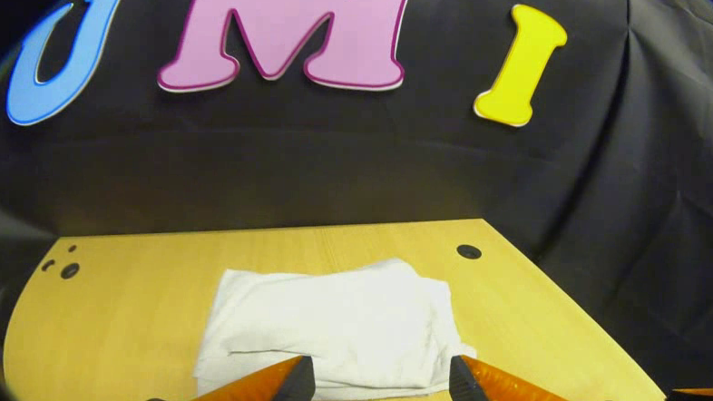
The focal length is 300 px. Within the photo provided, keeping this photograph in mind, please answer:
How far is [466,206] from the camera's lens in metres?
0.521

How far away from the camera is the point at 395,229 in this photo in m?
0.507

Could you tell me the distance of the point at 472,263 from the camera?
425 mm

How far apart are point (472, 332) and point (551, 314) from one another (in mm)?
130

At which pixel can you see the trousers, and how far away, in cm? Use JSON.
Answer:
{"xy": [336, 327], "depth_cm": 27.5}

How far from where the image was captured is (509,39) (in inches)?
12.73

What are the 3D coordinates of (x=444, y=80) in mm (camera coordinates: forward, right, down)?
(352, 114, -189)

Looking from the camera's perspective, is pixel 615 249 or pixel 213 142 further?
pixel 615 249

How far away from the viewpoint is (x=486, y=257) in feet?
1.451

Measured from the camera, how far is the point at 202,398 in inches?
2.84

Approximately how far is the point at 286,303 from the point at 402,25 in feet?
1.316

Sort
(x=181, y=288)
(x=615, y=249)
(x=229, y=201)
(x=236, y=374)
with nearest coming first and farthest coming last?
(x=236, y=374) → (x=181, y=288) → (x=229, y=201) → (x=615, y=249)

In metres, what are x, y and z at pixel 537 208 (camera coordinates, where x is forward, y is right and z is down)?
(0.553, 0.397, 0.010)

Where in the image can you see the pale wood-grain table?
(123, 327)

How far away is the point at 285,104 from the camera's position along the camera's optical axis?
33.0cm

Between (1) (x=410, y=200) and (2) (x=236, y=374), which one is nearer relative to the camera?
(2) (x=236, y=374)

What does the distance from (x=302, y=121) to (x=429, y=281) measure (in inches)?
11.43

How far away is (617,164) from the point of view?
0.492 metres

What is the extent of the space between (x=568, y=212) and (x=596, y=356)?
1.557ft
